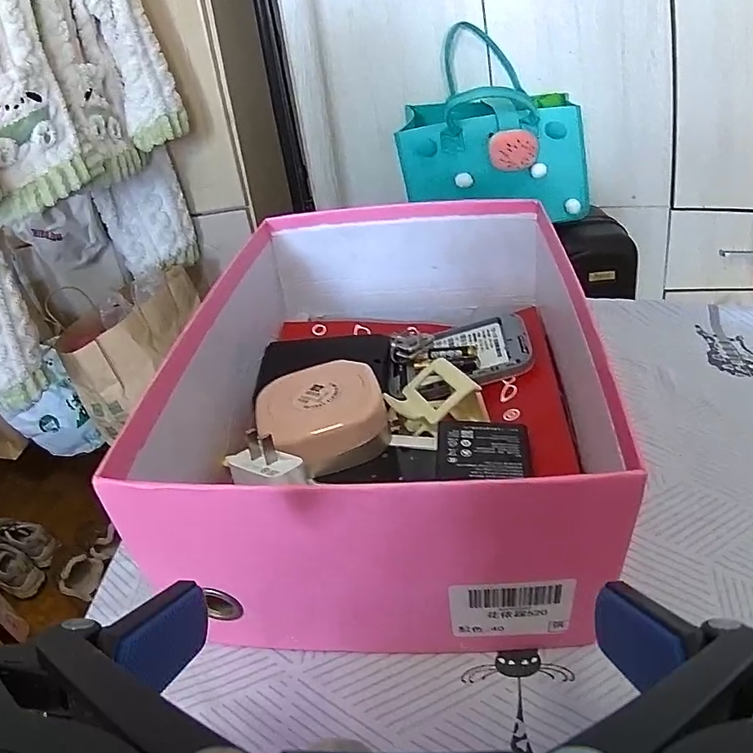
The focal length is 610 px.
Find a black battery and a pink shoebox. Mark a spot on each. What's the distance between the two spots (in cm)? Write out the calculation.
Black battery: pixel (473, 451), depth: about 31.9 cm
Pink shoebox: pixel (487, 565), depth: about 22.4 cm
Difference in the image plane: about 4.2 cm
Depth difference = 31.9 - 22.4 = 9.5 cm
Distance = sqrt(difference in the image plane^2 + depth difference^2) = sqrt(4.2^2 + 9.5^2) = 10.4 cm
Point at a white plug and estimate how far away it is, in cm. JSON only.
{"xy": [261, 466], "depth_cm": 30.6}
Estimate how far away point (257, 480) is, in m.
0.301
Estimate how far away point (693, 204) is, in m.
1.096
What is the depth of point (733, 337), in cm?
45.1
